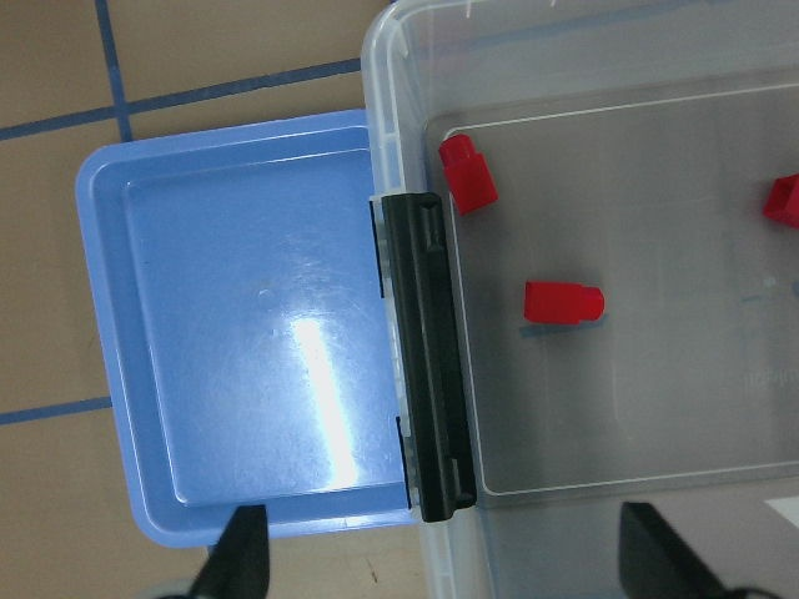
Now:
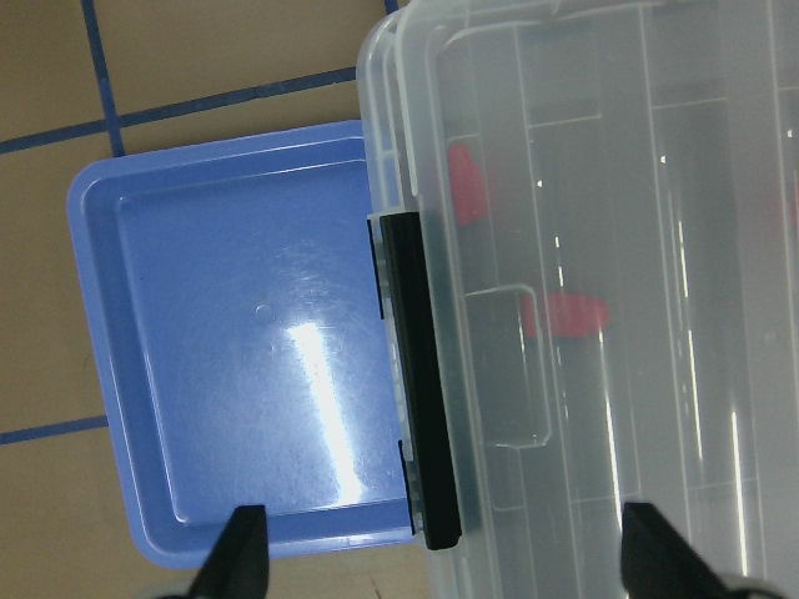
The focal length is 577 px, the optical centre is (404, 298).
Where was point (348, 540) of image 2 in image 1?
[346, 522]
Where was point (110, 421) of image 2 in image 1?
[114, 402]
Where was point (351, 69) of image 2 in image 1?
[356, 60]
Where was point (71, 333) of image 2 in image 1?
[77, 316]
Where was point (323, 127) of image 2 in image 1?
[328, 116]
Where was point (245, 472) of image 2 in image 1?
[245, 454]
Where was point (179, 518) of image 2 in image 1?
[180, 499]
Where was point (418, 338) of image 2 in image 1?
[417, 316]
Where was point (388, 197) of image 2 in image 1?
[390, 178]
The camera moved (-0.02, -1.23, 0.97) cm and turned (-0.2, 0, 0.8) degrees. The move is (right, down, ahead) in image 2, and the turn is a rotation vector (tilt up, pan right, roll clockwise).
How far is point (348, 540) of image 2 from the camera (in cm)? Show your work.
Same point in image 1: (346, 522)
Lens distortion: small
Without the rotation = (346, 522) rotated by (0.2, 0, -0.8) degrees = (349, 520)
Parallax in y = 520 - 540 = -20 px
Pixels from centre = 520 - 298 = 222 px
Depth = (focal length × move down - pixels from centre × move ahead) / parallax = (577 × (-1.23) - 222 × 0.97) / (-20) = (-709.71 - 215.34) / (-20) = -925.05 / (-20) = 46.3 cm
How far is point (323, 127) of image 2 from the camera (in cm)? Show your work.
Same point in image 1: (328, 116)
Lens distortion: small
Without the rotation = (328, 116) rotated by (0.2, 0, -0.8) degrees = (325, 115)
Parallax in y = 115 - 127 = -12 px
Pixels from centre = 115 - 298 = -183 px
Depth = (focal length × move down - pixels from centre × move ahead) / parallax = (577 × (-1.23) - (-183) × 0.97) / (-12) = (-709.71 - (-177.51)) / (-12) = -532.2 / (-12) = 44.4 cm
